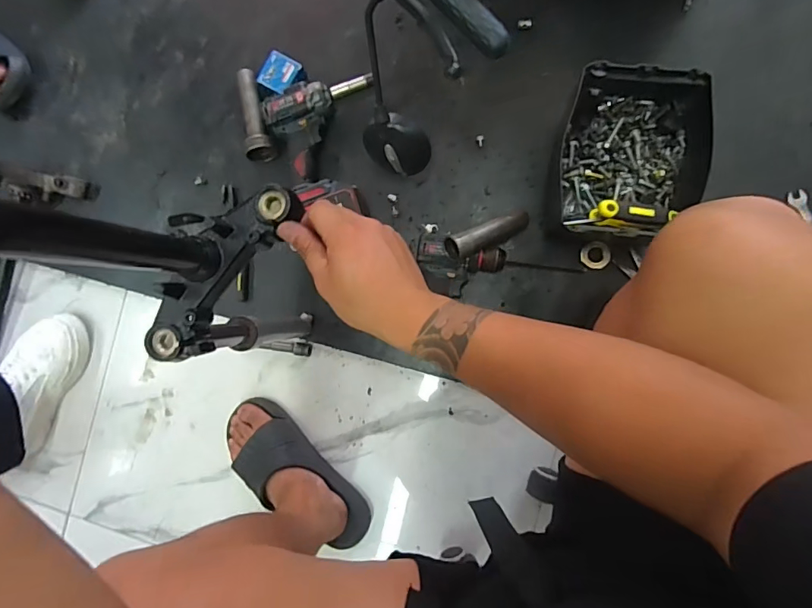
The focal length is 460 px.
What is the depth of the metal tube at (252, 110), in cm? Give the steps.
Endpoints: (241, 68), (263, 161)
True span ≈ 16.3 cm
Span in pixels = √((263 - 241)² + (161 - 68)²) = 96 px
Depth = focal length × true span / span in pixels = 460 × 16.3 / 96 = 78.1 cm
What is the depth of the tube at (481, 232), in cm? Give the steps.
Endpoints: (445, 250), (529, 219)
True span ≈ 13.5 cm
Span in pixels = √((529 - 445)² + (250 - 219)²) = 90 px
Depth = focal length × true span / span in pixels = 460 × 13.5 / 90 = 69.0 cm
